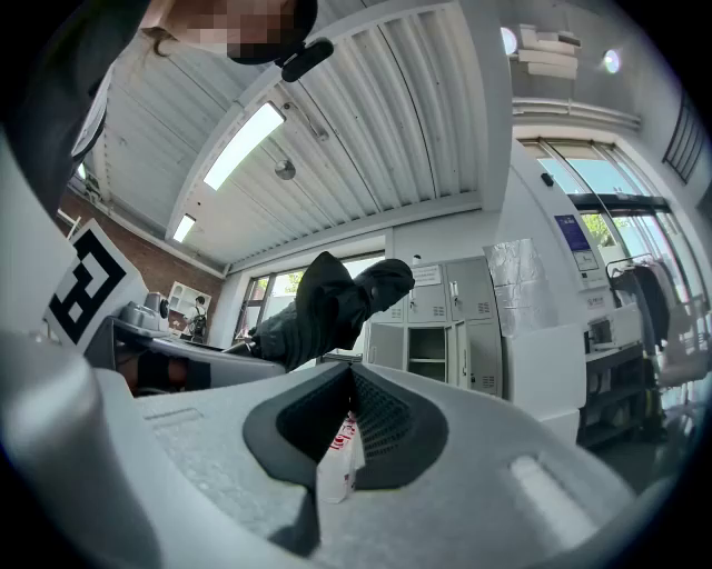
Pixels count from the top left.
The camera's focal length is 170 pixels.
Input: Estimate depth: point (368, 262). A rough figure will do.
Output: Roughly 8 feet.
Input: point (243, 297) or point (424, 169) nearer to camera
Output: Point (424, 169).
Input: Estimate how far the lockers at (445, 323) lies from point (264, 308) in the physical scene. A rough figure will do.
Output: Roughly 11 feet.
